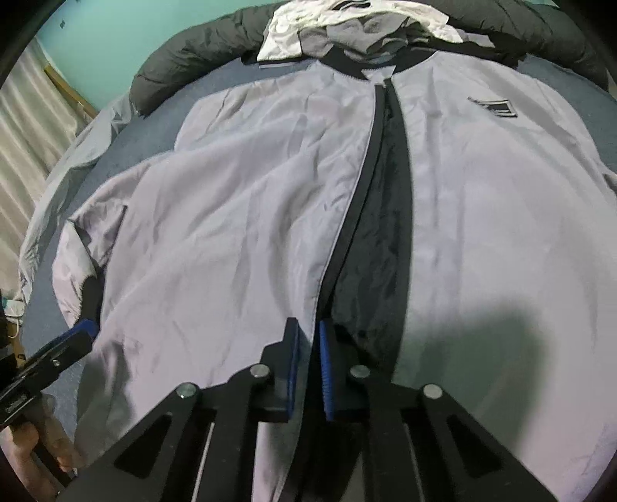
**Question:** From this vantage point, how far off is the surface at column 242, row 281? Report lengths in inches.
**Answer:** 5.6in or so.

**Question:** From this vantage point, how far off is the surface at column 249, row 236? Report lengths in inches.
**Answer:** 6.0in or so.

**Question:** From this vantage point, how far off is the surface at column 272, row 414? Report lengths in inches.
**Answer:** 2.6in or so.

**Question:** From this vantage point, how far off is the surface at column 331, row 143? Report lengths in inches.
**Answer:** 6.8in or so.

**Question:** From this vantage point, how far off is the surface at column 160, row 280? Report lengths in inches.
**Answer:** 5.9in or so.

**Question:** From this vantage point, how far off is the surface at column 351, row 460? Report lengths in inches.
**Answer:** 3.2in or so.

